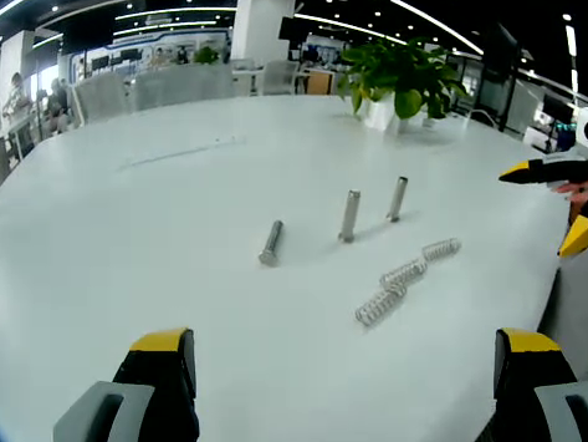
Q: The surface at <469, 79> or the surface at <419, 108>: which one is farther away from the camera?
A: the surface at <469, 79>
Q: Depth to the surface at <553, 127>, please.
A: 2.983 meters
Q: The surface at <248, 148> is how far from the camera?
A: 0.514 meters
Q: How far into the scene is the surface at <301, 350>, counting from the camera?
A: 0.179 meters
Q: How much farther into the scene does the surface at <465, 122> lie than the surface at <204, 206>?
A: 0.870 meters
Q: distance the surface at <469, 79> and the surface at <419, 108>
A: 6.012 meters
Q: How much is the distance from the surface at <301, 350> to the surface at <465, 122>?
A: 1.560 meters
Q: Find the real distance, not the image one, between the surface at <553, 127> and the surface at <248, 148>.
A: 5.889 meters
